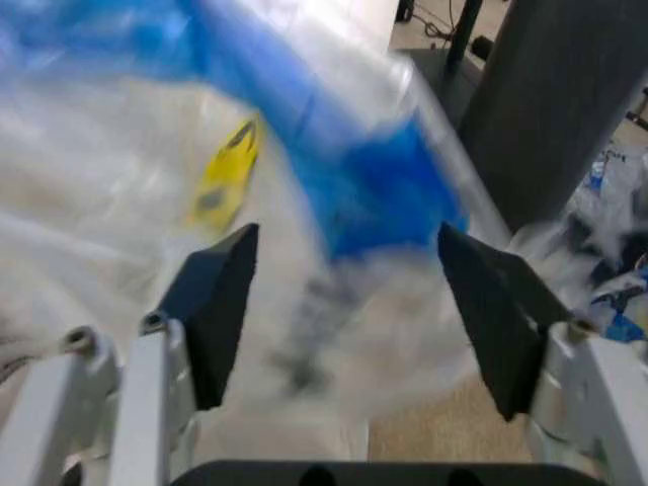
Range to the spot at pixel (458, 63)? 126.4 cm.
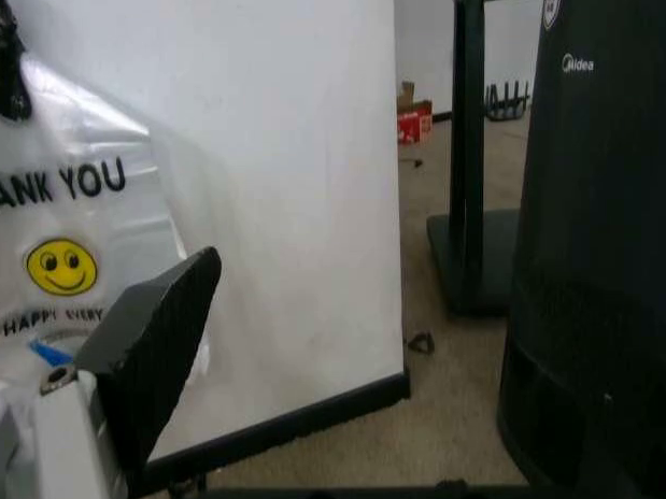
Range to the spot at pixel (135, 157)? 42.6 cm.
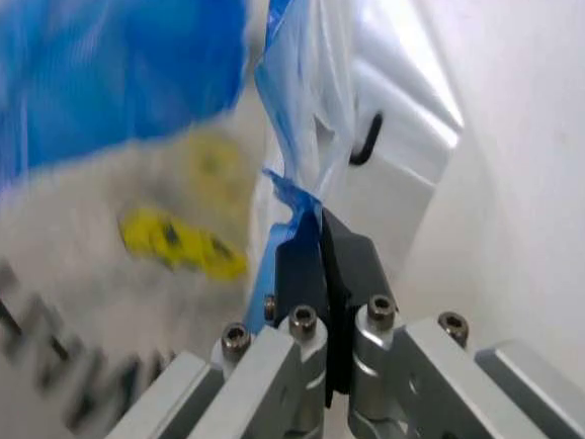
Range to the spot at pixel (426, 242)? 27.0 cm.
